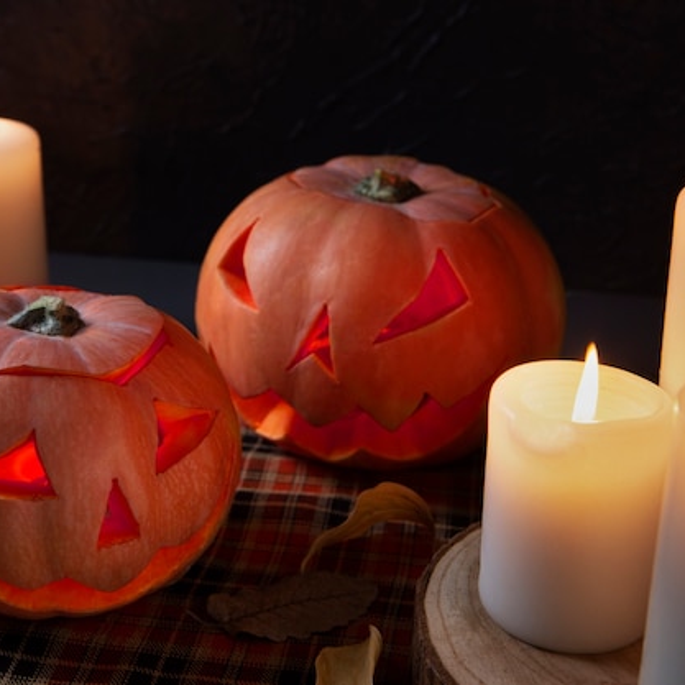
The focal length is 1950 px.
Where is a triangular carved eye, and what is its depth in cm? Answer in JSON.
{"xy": [10, 475], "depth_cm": 102.5}
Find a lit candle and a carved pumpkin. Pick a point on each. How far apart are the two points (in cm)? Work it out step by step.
Lit candle: at (572, 503), depth ≈ 90.4 cm
Carved pumpkin: at (50, 450), depth ≈ 99.9 cm
Offset across the image ≈ 25.3 cm
Depth offset = 99.9 − 90.4 = 9.5 cm
Straight-line distance = √(offset across the image² + depth offset²) = √(25.3² + 9.5²) = 27.0 cm
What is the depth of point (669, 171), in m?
1.441
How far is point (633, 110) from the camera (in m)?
1.424
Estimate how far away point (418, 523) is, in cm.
111.0
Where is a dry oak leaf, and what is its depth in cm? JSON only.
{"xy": [293, 605], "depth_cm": 105.9}
